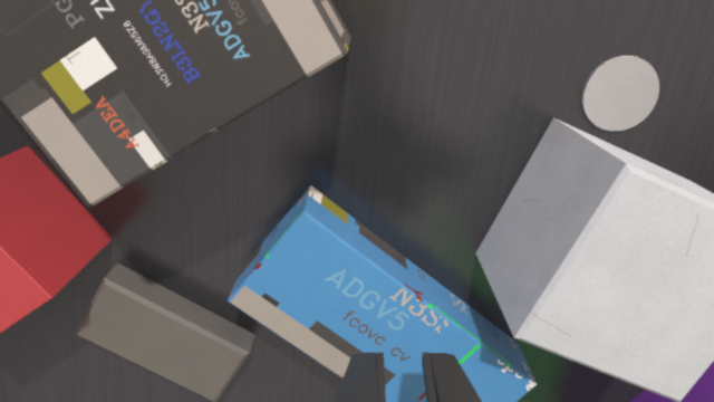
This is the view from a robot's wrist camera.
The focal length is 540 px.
**What's the camera's distance to the block near 607,262?**
It's roughly 14.2 cm from the lens.

**I'd like the distance from the camera to the coin near 620,93.**
About 18.0 cm.

**depth from camera for the box near 369,306**
It's 18.2 cm away.

**how far is it the box near 369,306 to the block near 607,262**
Close to 7.6 cm.

**How much farther from the viewer is the spot at pixel 34,385 than the spot at pixel 432,40?**
It's 5.0 cm farther away.

